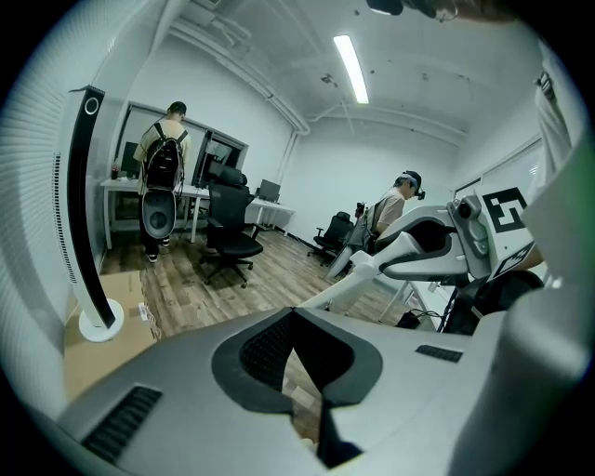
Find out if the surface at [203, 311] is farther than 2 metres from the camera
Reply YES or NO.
NO.

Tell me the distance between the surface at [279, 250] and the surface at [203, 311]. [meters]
Close to 1.98 metres.

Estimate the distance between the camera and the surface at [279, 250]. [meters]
Roughly 2.89 metres from the viewpoint.

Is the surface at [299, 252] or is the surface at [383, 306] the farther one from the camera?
The surface at [299, 252] is the more distant one.

